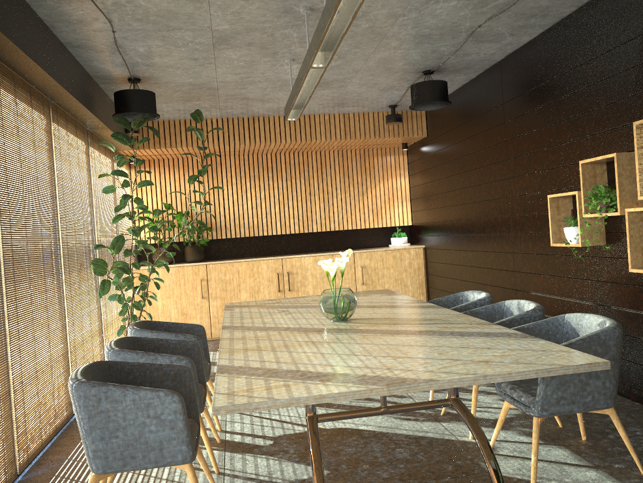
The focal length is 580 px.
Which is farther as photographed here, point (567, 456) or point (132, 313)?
point (132, 313)

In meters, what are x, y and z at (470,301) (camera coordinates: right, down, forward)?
(1.36, 0.55, 5.28)

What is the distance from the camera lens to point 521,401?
12.0ft

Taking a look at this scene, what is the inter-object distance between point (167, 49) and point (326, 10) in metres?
2.60

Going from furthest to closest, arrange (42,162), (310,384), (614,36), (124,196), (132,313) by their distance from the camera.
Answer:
(132,313), (124,196), (42,162), (614,36), (310,384)

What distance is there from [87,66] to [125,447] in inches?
169

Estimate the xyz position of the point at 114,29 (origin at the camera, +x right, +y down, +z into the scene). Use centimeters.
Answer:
(-179, -183, 499)

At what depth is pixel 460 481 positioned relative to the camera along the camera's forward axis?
3.63 meters

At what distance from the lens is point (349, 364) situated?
298cm

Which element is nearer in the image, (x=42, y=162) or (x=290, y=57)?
(x=42, y=162)

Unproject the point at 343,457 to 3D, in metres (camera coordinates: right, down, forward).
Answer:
(0.16, 1.54, 4.15)

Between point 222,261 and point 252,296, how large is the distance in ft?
2.46

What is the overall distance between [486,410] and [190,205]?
6726 mm

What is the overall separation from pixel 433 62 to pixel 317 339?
13.8 feet

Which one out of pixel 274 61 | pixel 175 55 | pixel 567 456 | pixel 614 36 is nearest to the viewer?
pixel 567 456

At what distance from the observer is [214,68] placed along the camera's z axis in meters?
6.33

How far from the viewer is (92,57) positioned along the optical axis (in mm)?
5703

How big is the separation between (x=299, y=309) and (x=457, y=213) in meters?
3.95

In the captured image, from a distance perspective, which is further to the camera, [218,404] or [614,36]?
[614,36]

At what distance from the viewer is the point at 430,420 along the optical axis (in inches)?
189

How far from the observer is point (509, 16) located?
211 inches

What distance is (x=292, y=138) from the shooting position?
29.8 feet

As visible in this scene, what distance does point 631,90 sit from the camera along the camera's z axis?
4.64m
